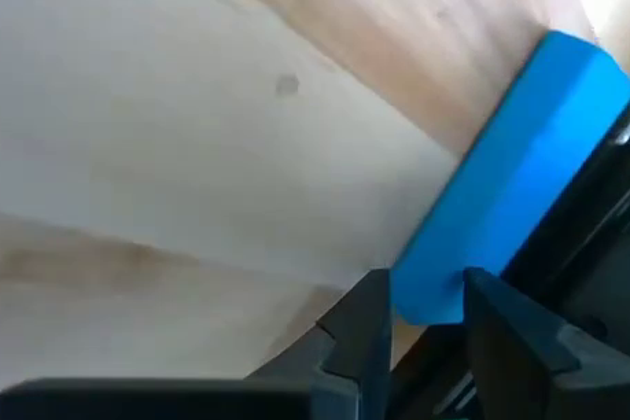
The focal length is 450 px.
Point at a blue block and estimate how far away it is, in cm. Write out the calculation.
Pixel: (571, 91)
Opposite edges: (409, 321), (600, 49)
Apparent size = √((600 − 409)² + (321 − 49)²) = 332 px
Physical size ≈ 7.9 cm
Depth = focal length × physical size / apparent size = 450 × 7.9 / 332 = 10.7 cm
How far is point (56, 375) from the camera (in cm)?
8.0
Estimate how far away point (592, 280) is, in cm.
11.8
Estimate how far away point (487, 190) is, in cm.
10.7
